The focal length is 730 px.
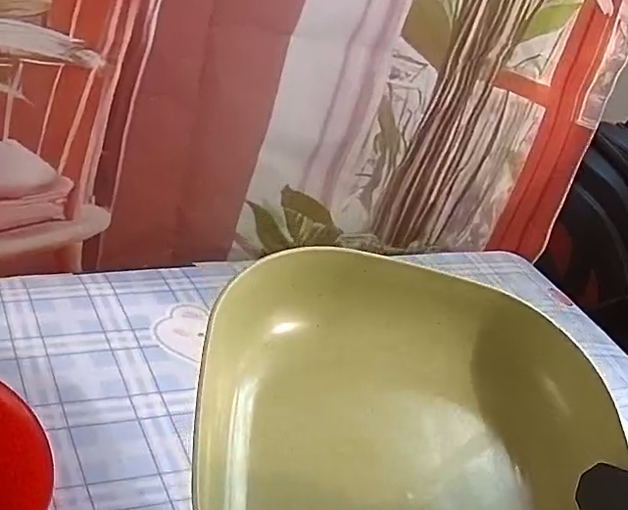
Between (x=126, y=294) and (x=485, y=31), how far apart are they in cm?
39.4

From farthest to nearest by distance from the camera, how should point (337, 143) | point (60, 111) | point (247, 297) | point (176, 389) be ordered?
point (337, 143), point (60, 111), point (176, 389), point (247, 297)

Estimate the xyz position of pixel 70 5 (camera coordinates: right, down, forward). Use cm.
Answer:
(-15.4, -16.9, 44.5)

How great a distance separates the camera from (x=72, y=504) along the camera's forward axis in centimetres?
29.9

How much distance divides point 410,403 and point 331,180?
0.441 metres

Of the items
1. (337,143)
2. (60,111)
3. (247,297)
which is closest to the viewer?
(247,297)

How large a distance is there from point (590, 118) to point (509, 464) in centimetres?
61.8

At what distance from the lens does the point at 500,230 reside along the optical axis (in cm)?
78.7

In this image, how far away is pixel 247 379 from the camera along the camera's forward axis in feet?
0.697

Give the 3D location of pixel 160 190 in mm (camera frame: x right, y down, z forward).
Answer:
(-123, -54, 586)

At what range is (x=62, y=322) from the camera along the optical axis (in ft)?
1.301

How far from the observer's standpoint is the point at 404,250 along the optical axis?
0.752 m

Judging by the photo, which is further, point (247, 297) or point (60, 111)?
point (60, 111)

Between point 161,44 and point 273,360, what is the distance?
0.346 m

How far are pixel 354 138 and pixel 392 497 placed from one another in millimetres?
462

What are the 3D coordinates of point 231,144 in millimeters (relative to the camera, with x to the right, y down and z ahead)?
(-65, -90, 588)

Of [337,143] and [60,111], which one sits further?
[337,143]

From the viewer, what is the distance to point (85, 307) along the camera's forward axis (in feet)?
1.361

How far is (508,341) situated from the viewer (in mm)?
248

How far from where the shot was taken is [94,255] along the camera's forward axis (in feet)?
1.925

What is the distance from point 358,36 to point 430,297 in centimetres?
37.7

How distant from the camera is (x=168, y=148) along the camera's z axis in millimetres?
563
